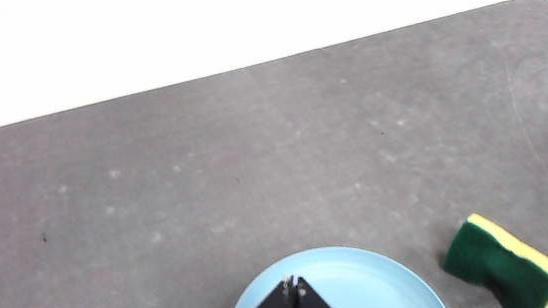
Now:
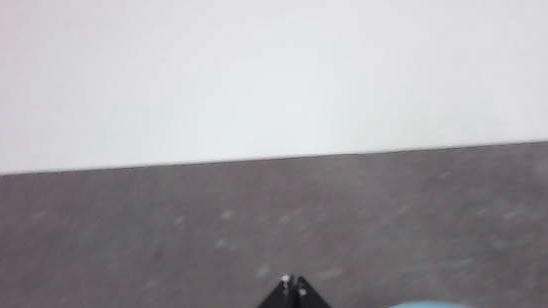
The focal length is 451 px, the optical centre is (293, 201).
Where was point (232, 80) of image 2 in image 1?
[87, 8]
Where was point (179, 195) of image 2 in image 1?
[60, 156]
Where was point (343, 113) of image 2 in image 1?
[226, 23]
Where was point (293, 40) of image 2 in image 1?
out of view
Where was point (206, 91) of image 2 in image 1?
[60, 26]
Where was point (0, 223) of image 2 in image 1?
out of view
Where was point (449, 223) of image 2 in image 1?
[343, 142]
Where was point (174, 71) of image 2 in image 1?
[14, 11]
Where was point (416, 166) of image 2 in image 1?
[313, 73]
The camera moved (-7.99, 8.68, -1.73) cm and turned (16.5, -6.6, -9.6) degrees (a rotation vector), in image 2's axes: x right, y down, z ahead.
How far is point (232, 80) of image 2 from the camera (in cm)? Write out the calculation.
Match in image 1: (87, 8)
Lens distortion: small
Corrected for the turn = (87, 8) rotated by (-16.5, 6.6, 9.6) degrees = (181, 129)
Disparity in x = 181 − 232 = -51 px
Pixels from centre = 181 − 293 = -112 px
Depth = (focal length × move right − pixels from centre × move ahead) ÷ disparity = (451 × (-7.99) − (-112) × (-1.73)) ÷ (-51) = (-3603.49 − 193.76) ÷ (-51) = -3797.25 ÷ (-51) = 74.5 cm
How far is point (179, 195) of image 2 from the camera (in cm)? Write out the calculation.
Match in image 1: (60, 156)
Lens distortion: small
Corrected for the turn = (60, 156) rotated by (-16.5, 6.6, 9.6) degrees = (122, 253)
Disparity in y = 253 − 195 = 58 px
Pixels from centre = 253 − 201 = 52 px
Depth = (focal length × move down − pixels from centre × move ahead) ÷ disparity = (451 × 8.68 − 52 × (-1.73)) ÷ 58 = (3914.68 − (-89.96)) ÷ 58 = 4004.64 ÷ 58 = 69.0 cm
